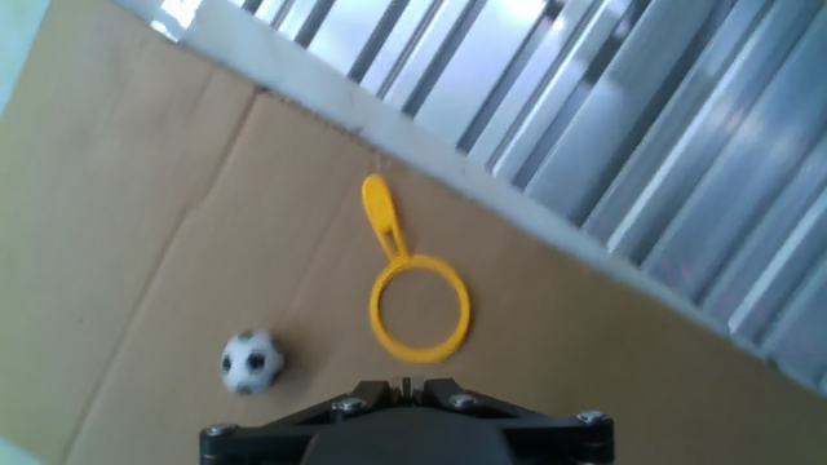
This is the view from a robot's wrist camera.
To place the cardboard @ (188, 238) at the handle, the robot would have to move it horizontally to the right in the image.
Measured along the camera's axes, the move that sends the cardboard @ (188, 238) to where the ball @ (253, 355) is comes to 0.052 metres to the right, 0.066 metres down and 0.037 metres back.
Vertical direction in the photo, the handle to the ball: down.
